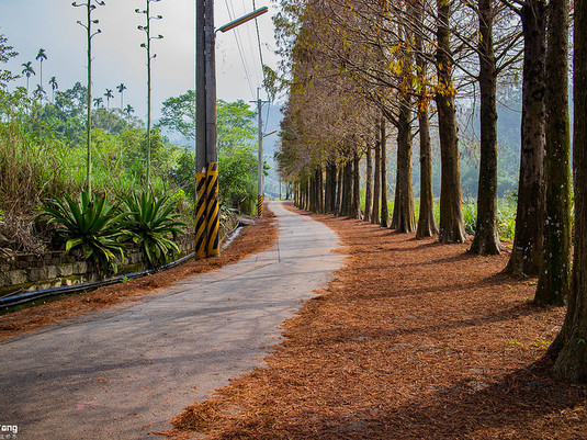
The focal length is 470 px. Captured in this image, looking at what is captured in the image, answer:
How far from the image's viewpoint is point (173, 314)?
6.32m

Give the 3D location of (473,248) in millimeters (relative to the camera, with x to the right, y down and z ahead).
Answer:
(4081, 647, 10823)

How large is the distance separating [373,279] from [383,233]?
10.6 meters

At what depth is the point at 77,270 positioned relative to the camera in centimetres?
860

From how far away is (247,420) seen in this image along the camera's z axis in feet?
10.5

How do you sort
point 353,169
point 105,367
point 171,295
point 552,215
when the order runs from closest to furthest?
point 105,367, point 552,215, point 171,295, point 353,169

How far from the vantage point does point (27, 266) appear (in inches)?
297

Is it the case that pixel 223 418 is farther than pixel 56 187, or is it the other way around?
pixel 56 187

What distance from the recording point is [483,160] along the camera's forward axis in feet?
35.2

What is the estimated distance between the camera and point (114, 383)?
12.6ft

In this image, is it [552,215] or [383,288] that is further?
[383,288]

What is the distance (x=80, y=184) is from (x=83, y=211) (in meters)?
1.94

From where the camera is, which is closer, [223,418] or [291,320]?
[223,418]

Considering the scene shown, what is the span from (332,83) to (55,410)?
15.1m

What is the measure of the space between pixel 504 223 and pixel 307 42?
12.5 meters

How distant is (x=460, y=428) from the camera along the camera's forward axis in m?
3.02

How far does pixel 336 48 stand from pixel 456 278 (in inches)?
295

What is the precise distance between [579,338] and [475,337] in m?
1.36

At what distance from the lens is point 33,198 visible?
9.58 metres

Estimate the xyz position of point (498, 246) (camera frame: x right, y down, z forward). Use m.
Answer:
(4.56, 0.59, 10.62)

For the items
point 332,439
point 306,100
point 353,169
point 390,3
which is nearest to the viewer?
point 332,439

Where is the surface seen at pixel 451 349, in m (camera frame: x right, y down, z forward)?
(1.51, 1.23, 4.55)

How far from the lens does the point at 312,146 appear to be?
95.4ft
